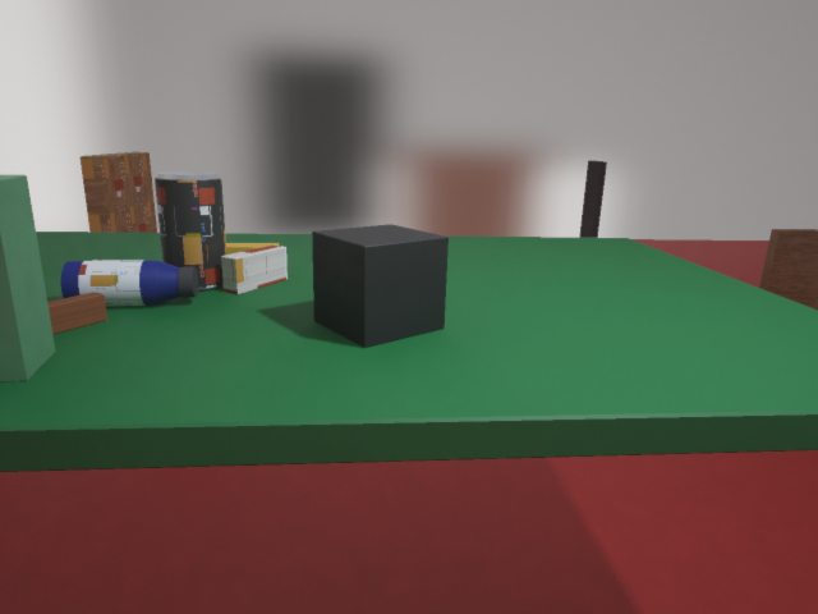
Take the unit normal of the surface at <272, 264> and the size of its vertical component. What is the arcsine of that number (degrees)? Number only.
0
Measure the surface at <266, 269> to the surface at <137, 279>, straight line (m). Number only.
0.14
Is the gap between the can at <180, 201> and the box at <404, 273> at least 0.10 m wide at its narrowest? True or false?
True
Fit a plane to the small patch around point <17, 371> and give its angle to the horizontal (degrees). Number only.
90
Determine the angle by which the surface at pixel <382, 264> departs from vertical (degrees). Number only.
0
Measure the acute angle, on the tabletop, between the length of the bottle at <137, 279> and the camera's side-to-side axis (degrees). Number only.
10
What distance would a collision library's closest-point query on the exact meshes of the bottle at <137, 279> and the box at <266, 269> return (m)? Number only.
0.03
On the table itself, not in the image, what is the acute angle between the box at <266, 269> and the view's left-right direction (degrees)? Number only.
61
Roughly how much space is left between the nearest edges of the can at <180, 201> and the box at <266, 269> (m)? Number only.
0.01
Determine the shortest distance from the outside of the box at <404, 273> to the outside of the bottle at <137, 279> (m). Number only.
0.13
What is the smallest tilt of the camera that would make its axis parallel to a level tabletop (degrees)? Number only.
17
